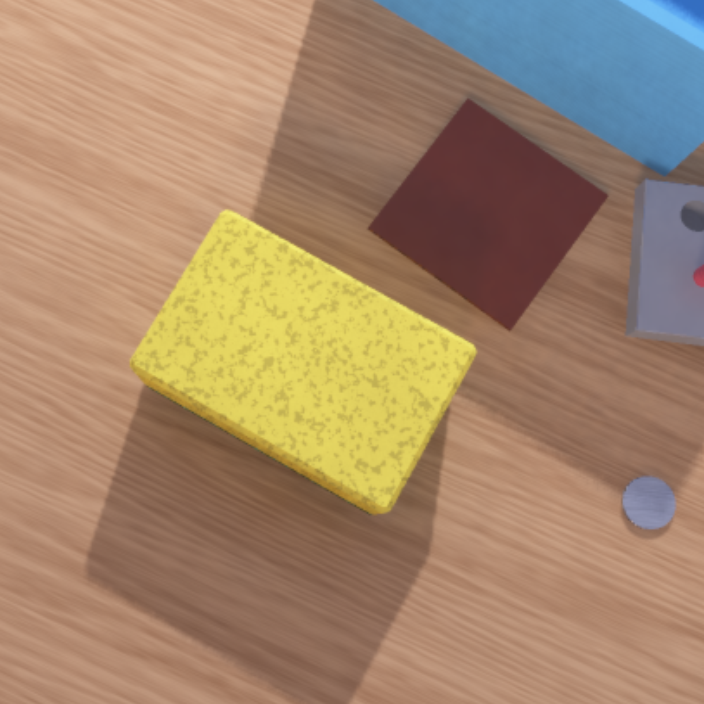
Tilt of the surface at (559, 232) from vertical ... 90 degrees
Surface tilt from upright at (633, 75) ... 0 degrees
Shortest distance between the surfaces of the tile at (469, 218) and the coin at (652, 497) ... 7cm
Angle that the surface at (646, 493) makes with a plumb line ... 90 degrees
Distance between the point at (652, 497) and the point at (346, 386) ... 13cm
